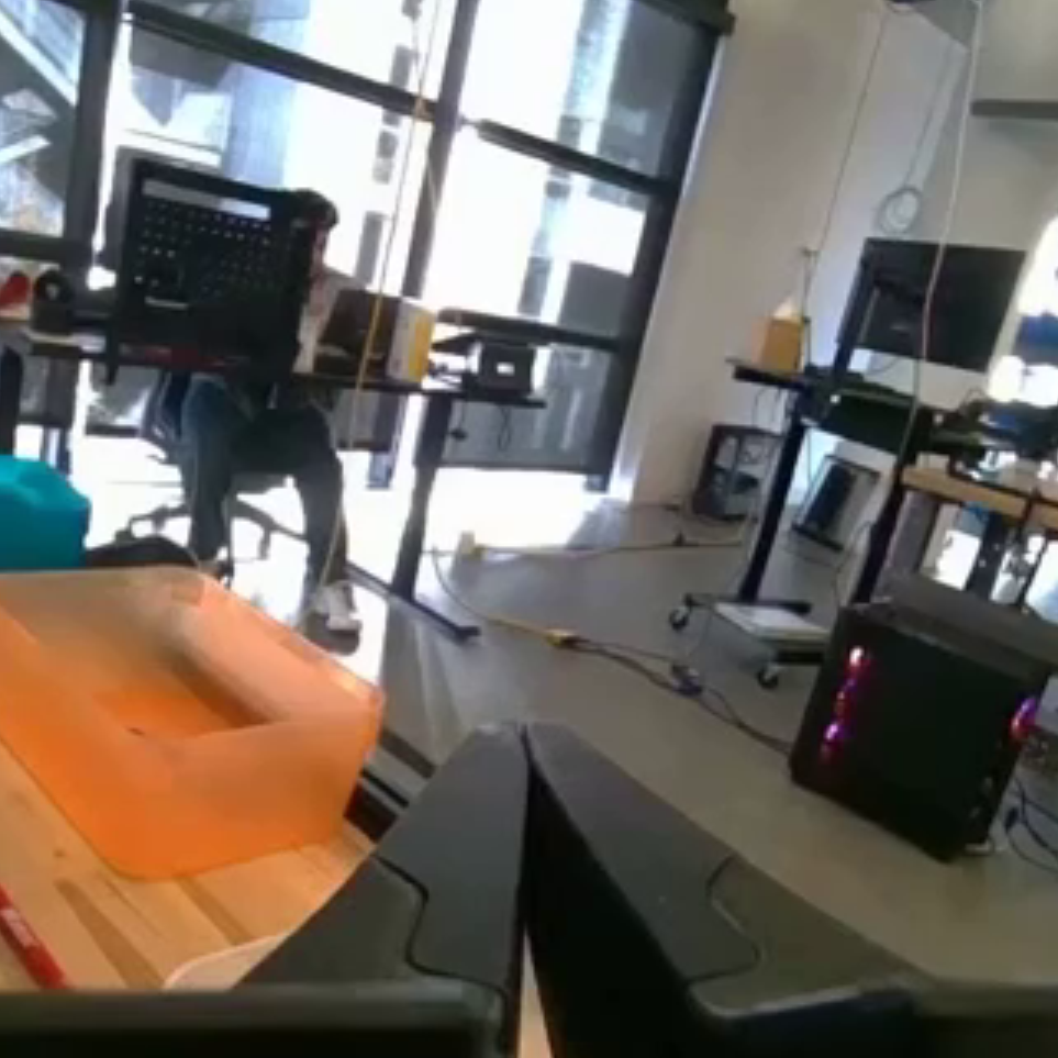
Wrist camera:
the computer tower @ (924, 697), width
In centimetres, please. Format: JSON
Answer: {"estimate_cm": 50}
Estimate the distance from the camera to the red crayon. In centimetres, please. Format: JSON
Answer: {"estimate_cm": 37}
